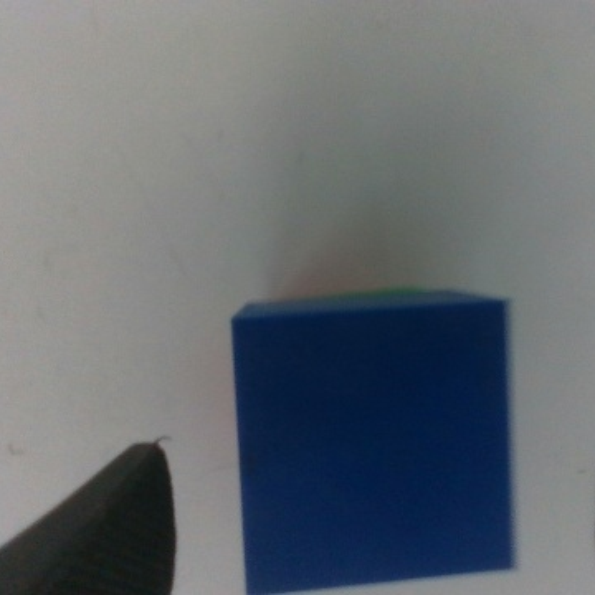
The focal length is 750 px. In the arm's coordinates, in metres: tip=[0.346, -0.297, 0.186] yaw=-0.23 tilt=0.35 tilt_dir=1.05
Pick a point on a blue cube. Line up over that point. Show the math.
Blue cube: at (372, 369)
Where the gripper would land: (374, 436)
Error right in the picture ≈ 0.000 m
Error up in the picture ≈ 0.013 m
Picture right, in the arm's axes = (cos(yaw), sin(yaw)) = (cos(-0.23), sin(-0.23)) = (0.974, -0.228)
Picture up, in the arm's axes = (-sin(yaw), cos(yaw)) = (0.228, 0.974)
Move = error right × picture right + error up × picture up = 0.000 × (0.974, -0.228) + 0.013 × (0.228, 0.974) = (0.003, 0.013) m
Target = tip + move = (0.346, -0.297) + (0.003, 0.013) = (0.349, -0.284) m
Distance to move = √(0.003² + 0.013²) = 0.013 m
Lined up to begin with (within 0.02 m)? 0.013 < 0.02, so yes
